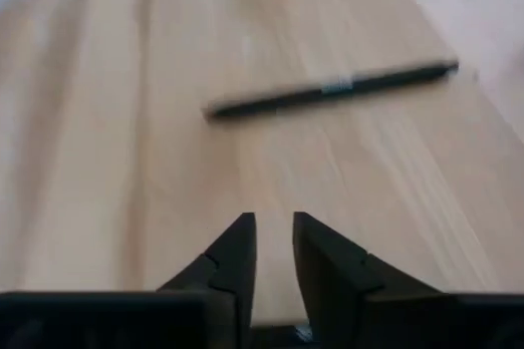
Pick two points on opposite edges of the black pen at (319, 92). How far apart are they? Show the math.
Physical span: about 14.5 cm
Edges: (206, 115), (456, 66)
Span in the image = sqrt((456 - 206)^2 + (115 - 66)^2) = 255 px
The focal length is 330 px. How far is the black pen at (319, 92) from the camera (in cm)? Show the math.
Distance = focal length * physical span / span in the image = 330 * 14.5 / 255 = 18.8 cm
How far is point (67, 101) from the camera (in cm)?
18.3
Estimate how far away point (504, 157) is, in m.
0.154
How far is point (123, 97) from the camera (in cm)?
18.3
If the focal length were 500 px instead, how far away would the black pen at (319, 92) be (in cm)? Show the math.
Distance = focal length * physical span / span in the image = 500 * 14.5 / 255 = 28.4 cm
